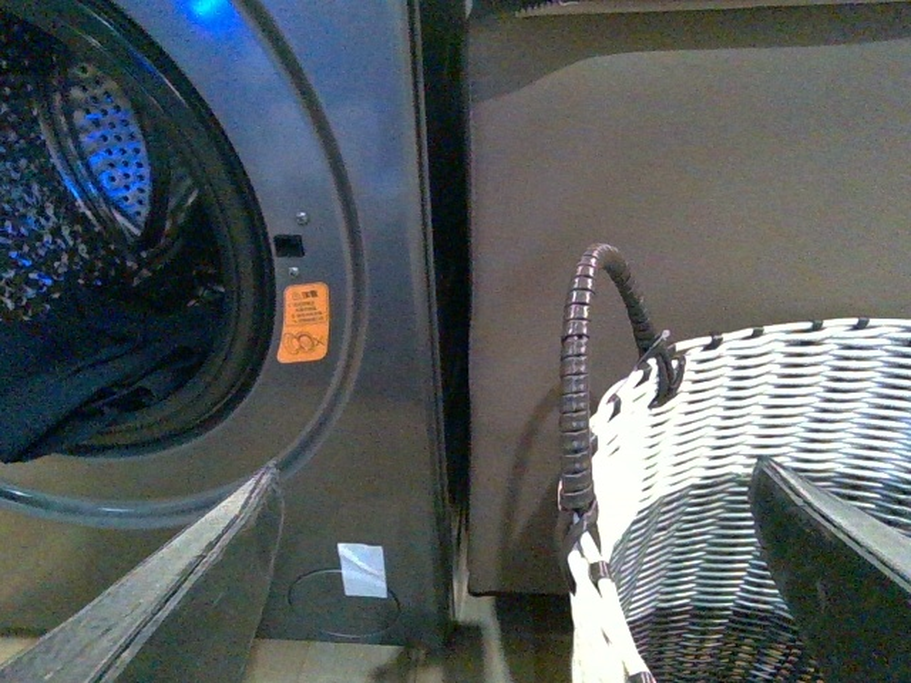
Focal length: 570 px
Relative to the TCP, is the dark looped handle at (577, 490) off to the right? Yes
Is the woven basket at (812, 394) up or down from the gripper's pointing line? Down
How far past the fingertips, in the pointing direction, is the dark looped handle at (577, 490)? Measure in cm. Around 7.2 cm
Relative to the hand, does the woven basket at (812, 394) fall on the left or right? Right
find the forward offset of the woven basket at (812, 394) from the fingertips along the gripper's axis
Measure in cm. Around 22.8 cm
